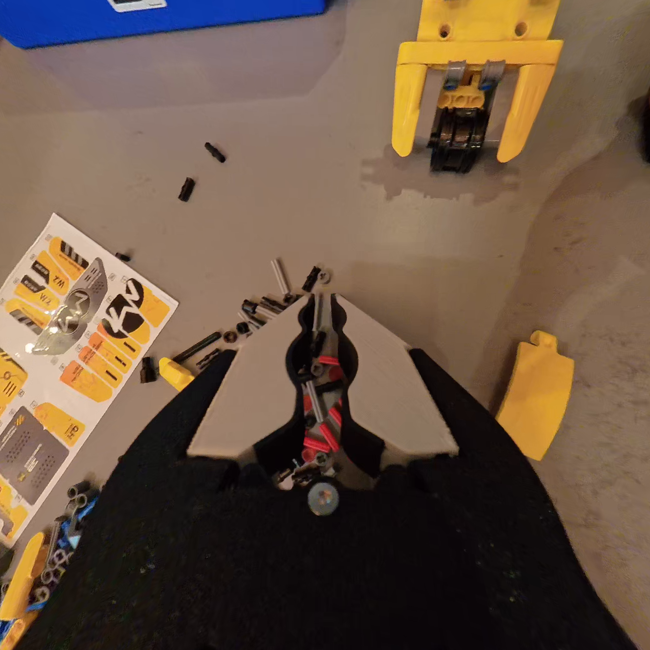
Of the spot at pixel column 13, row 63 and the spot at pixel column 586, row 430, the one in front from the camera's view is the spot at pixel column 586, row 430.
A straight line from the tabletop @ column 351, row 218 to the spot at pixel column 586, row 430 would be 6.6 inches long.
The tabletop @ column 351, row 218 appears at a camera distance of 6.7 inches.
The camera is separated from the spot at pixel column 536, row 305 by 5.8 inches.
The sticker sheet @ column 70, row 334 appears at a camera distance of 7.4 inches.
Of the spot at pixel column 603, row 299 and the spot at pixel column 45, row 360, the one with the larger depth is the spot at pixel column 45, row 360.
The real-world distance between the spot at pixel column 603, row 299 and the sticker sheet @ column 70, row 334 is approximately 12.8 inches.
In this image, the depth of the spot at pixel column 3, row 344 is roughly 7.6 inches.
